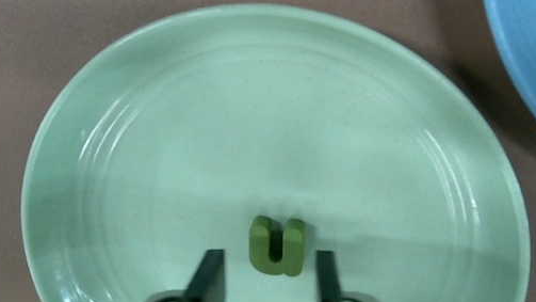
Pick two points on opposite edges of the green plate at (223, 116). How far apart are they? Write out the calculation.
Physical size ≈ 18.7 cm
Edge pixels: (22, 228), (506, 158)
Size in the image = √((506 − 22)² + (228 − 158)²) = 489 px
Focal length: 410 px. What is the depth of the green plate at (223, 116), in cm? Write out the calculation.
Distance = focal length × physical size ÷ size in the image = 410 × 18.7 ÷ 489 = 15.7 cm
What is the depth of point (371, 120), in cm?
16.0
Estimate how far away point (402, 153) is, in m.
0.162
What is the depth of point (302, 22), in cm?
13.3
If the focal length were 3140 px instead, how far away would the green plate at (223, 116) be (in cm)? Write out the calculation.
Distance = focal length × physical size ÷ size in the image = 3140 × 18.7 ÷ 489 = 120.1 cm
